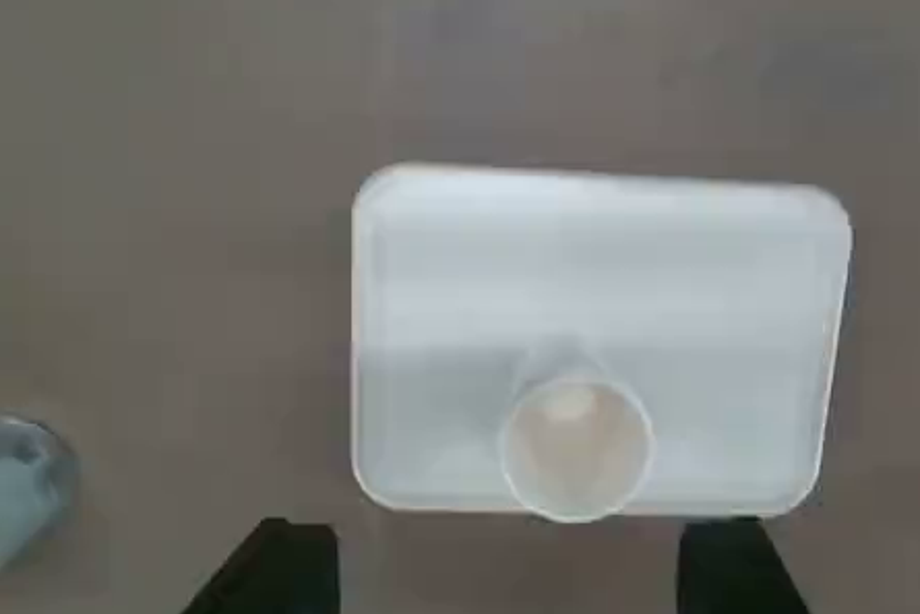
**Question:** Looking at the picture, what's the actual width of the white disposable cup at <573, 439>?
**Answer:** 3.7 in

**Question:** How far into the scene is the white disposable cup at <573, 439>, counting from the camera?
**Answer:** 20.1 in

